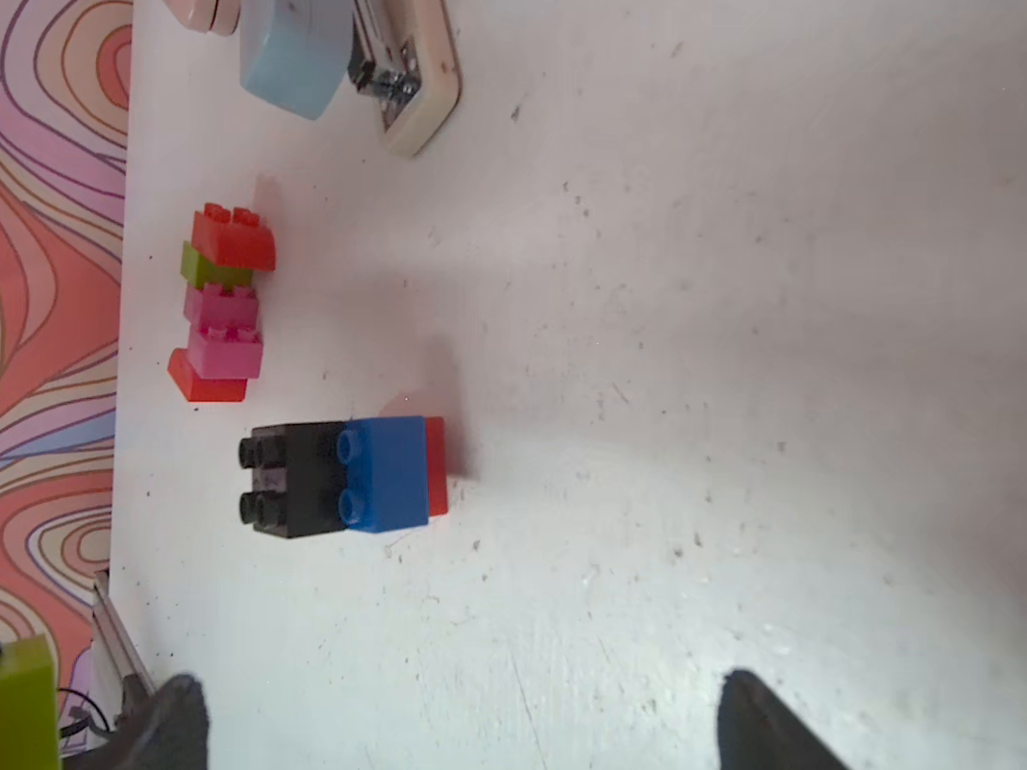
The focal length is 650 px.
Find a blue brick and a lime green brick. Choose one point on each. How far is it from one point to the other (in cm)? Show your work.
Blue brick: at (384, 443), depth ≈ 19.6 cm
Lime green brick: at (6, 732), depth ≈ 14.2 cm
Offset in the image plane ≈ 9.1 cm
Depth offset = 19.6 - 14.2 = 5.4 cm
Distance = √(offset in the image plane² + depth offset²) = √(9.1² + 5.4²) = 10.6 cm
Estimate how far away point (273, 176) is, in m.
0.370
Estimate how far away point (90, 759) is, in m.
0.075
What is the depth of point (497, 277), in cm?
21.1
